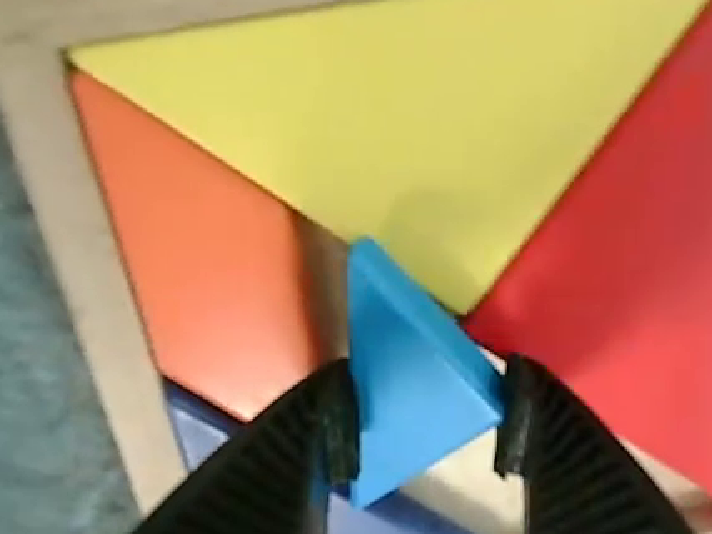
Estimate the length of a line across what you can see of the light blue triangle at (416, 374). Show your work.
True span ≈ 2.3 cm
Endpoints: (351, 374), (500, 375)
Apparent span = sqrt((500 - 351)^2 + (375 - 374)^2) = 149 px
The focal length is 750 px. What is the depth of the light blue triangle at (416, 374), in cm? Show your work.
Distance = focal length * true span / apparent span = 750 * 2.3 / 149 = 11.6 cm
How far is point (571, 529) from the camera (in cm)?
9.0
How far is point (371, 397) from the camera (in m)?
0.12
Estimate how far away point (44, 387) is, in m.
0.13
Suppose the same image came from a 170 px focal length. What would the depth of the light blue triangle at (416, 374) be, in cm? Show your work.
Distance = focal length * true span / apparent span = 170 * 2.3 / 149 = 2.6 cm
